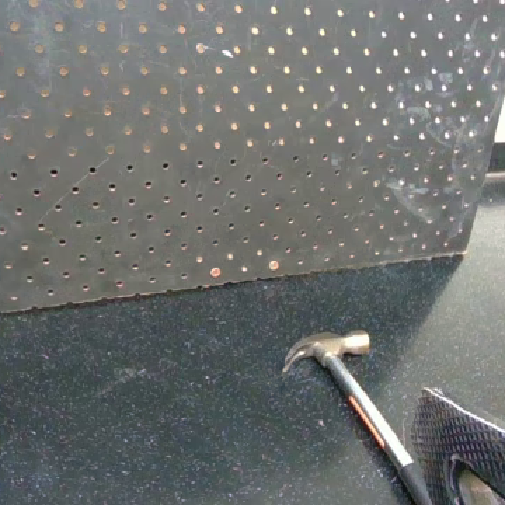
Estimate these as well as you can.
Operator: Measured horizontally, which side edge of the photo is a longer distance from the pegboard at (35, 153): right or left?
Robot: right
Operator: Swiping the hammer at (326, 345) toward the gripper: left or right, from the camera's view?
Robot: left
